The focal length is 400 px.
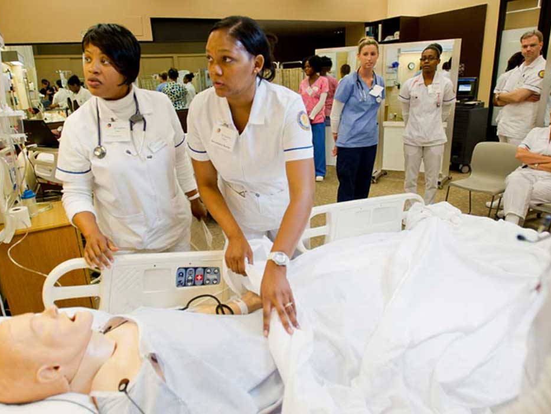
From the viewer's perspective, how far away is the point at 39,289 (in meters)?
1.93

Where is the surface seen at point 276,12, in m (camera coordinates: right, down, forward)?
(0.00, -3.11, 6.38)

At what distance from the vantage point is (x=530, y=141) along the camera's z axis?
3447 millimetres

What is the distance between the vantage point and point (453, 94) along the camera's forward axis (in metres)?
3.97

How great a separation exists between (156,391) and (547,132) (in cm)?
359

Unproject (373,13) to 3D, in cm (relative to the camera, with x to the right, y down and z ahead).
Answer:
(173, -343, 721)

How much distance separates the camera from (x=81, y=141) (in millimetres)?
1434

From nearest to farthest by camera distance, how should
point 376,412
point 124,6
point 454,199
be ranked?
point 376,412 → point 454,199 → point 124,6

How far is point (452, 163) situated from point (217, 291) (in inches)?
200

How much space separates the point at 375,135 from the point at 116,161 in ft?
8.95

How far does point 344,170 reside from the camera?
3.70 metres

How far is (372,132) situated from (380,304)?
8.34 ft

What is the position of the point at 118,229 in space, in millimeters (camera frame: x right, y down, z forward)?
(-646, 94, 1597)

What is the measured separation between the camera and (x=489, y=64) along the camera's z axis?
19.3ft

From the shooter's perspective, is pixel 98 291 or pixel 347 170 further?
pixel 347 170

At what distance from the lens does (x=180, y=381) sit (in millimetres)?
1083

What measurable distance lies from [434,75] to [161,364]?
12.3 feet

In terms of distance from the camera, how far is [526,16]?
17.8ft

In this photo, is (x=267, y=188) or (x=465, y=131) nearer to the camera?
(x=267, y=188)

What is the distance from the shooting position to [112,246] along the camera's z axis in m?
1.39

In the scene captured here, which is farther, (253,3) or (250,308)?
(253,3)

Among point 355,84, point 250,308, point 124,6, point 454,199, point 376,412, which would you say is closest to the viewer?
point 376,412

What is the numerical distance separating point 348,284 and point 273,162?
53 cm
